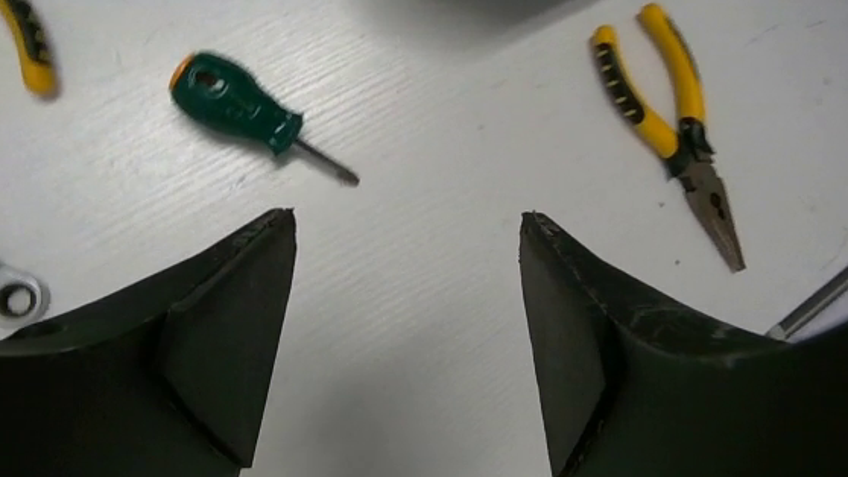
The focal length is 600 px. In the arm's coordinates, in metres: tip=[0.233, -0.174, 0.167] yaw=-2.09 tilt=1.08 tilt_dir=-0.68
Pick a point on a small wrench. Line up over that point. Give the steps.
Small wrench: at (14, 295)
Where the gripper would land: (328, 244)
Offset right in the picture ≈ -0.137 m
Offset up in the picture ≈ -0.024 m
Picture right, in the arm's axes = (cos(yaw), sin(yaw)) = (cos(-2.09), sin(-2.09)) = (-0.496, -0.868)
Picture up, in the arm's axes = (-sin(yaw), cos(yaw)) = (0.868, -0.496)
Move = offset right * picture right + offset up * picture up = -0.137 * (-0.496, -0.868) + (-0.024) * (0.868, -0.496) = (0.047, 0.131) m
Goal = tip + move = (0.233, -0.174) + (0.047, 0.131) = (0.280, -0.043) m
Length of the move = sqrt(0.047^2 + 0.131^2) = 0.139 m
Lined up already (within 0.02 m)? 0.139 >= 0.02, so no
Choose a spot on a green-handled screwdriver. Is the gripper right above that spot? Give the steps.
Green-handled screwdriver: at (213, 90)
Where the gripper would land: (328, 244)
Offset right in the picture ≈ -0.057 m
Offset up in the picture ≈ 0.066 m
Picture right, in the arm's axes = (cos(yaw), sin(yaw)) = (cos(-2.09), sin(-2.09)) = (-0.496, -0.868)
Picture up, in the arm's axes = (-sin(yaw), cos(yaw)) = (0.868, -0.496)
Move = offset right * picture right + offset up * picture up = -0.057 * (-0.496, -0.868) + 0.066 * (0.868, -0.496) = (0.086, 0.017) m
Goal = tip + move = (0.233, -0.174) + (0.086, 0.017) = (0.319, -0.157) m
Length of the move = sqrt(0.086^2 + 0.017^2) = 0.088 m
Lined up (within 0.02 m)? 0.088 >= 0.02, so no
